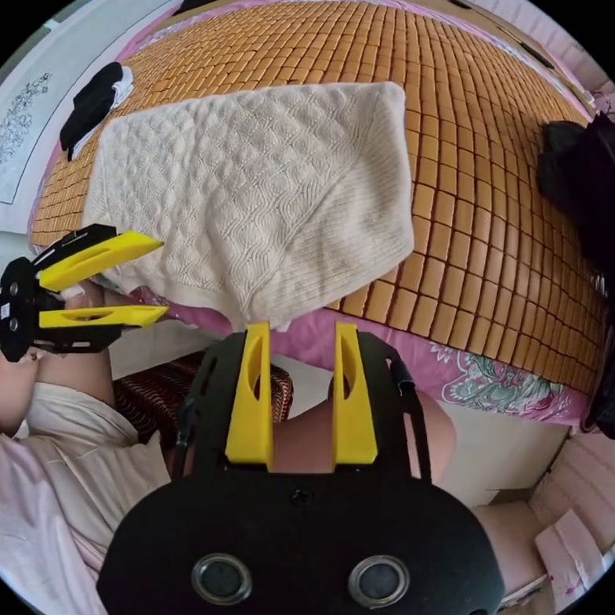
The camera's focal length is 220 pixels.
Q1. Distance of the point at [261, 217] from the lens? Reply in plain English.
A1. By my estimate, the point at [261, 217] is 20.3 centimeters from the camera.

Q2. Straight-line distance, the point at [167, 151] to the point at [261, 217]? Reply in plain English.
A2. The point at [167, 151] and the point at [261, 217] sit about 19.7 centimeters from each other.

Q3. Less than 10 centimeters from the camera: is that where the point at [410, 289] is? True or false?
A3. False.

